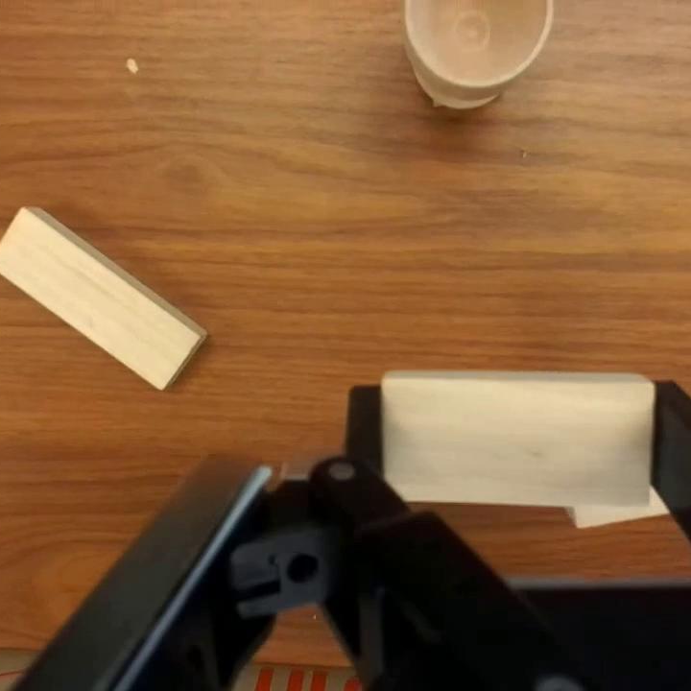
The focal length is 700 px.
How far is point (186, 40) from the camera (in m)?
0.296
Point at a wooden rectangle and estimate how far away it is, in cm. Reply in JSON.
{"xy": [52, 265], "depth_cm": 29.5}
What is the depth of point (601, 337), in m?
0.312
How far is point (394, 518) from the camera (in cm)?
10.2
